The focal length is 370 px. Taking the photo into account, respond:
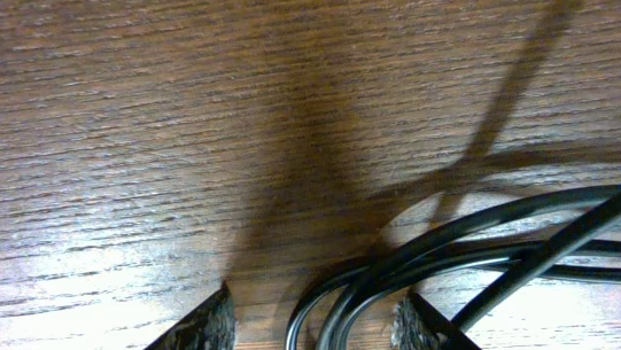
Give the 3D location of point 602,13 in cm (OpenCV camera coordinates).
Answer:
(5.4, -3.0, 6.6)

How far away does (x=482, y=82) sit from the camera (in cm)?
7.2

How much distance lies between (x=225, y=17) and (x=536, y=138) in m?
0.067

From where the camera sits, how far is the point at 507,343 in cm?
10.1

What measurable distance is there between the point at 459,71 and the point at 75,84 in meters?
0.075

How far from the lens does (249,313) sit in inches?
3.87

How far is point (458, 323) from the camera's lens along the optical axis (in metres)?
0.094

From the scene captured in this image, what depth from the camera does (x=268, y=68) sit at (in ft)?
0.236

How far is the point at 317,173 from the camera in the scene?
0.081 meters

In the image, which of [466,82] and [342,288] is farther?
[342,288]

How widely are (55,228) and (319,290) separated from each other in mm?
64

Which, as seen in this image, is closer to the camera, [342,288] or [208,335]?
[208,335]

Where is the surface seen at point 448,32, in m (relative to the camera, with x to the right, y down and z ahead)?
(0.026, -0.026, 0.068)

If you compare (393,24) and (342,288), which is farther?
(342,288)

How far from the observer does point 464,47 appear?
0.227 feet

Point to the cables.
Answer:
[507,230]

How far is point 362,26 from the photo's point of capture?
2.69 inches

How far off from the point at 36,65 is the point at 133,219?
0.119 feet
